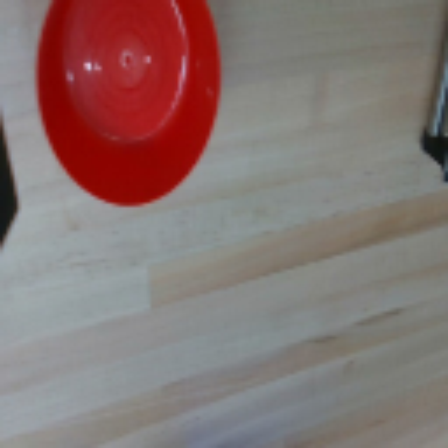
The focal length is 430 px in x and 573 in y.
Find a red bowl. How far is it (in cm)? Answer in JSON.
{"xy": [127, 92], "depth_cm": 32.1}
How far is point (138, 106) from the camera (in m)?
0.33
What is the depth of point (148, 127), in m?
0.33
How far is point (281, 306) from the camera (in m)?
0.46
